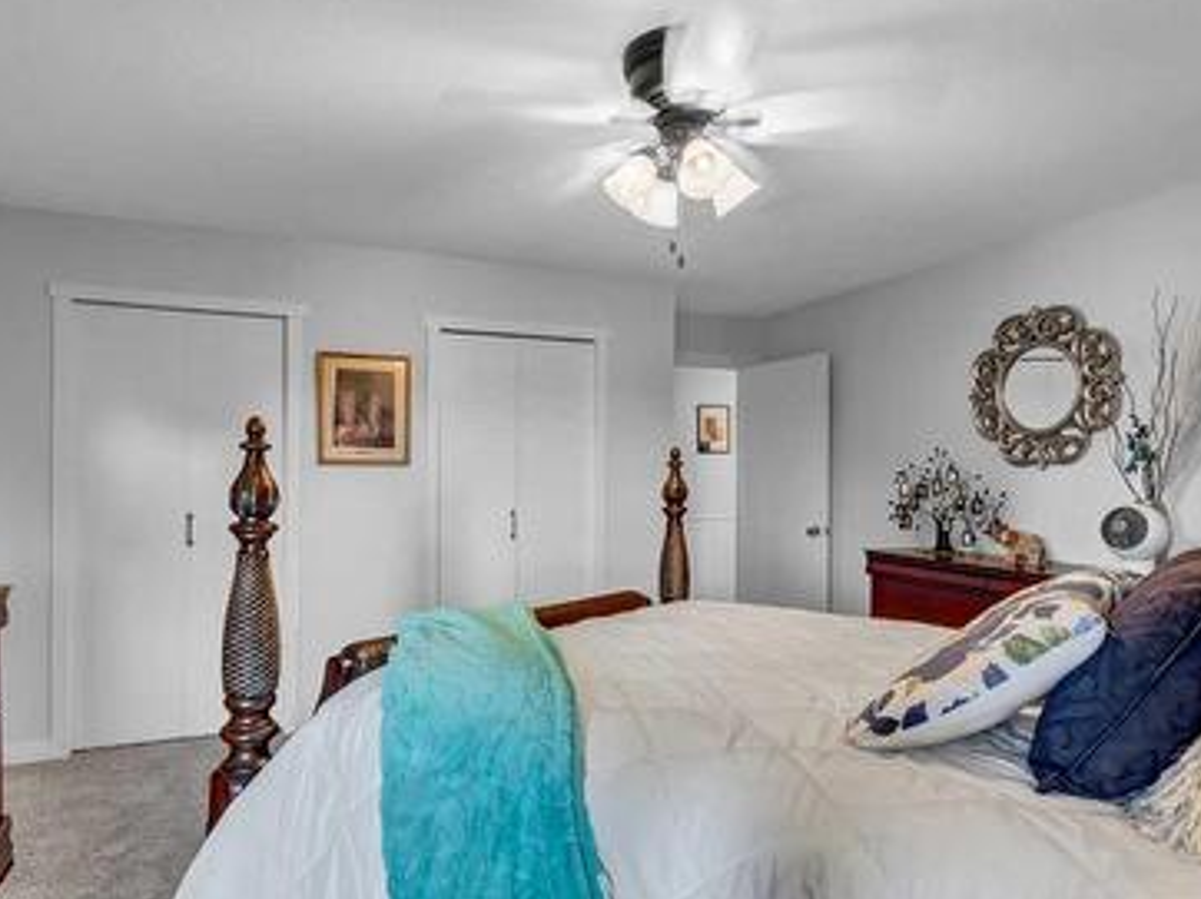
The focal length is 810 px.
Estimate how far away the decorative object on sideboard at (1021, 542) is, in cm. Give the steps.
Edges: (989, 534), (1046, 558)
Physical size ≈ 27.3 cm
Apparent size = √((1046 − 989)² + (558 − 534)²) = 62 px
Depth = focal length × physical size / apparent size = 810 × 27.3 / 62 = 356.7 cm
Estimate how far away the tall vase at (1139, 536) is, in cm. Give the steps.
Edges: (1099, 534), (1172, 534)
Physical size ≈ 26.8 cm
Apparent size = 1172 − 1099 = 73 px
Depth = focal length × physical size / apparent size = 810 × 26.8 / 73 = 297.4 cm
